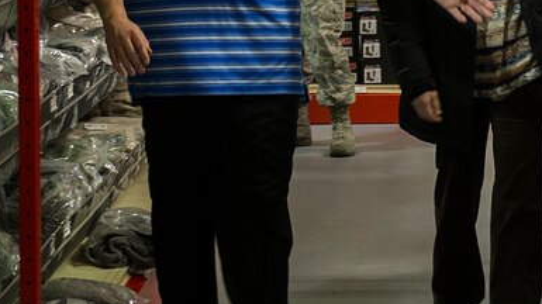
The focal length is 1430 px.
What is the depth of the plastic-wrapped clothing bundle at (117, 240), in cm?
483.2
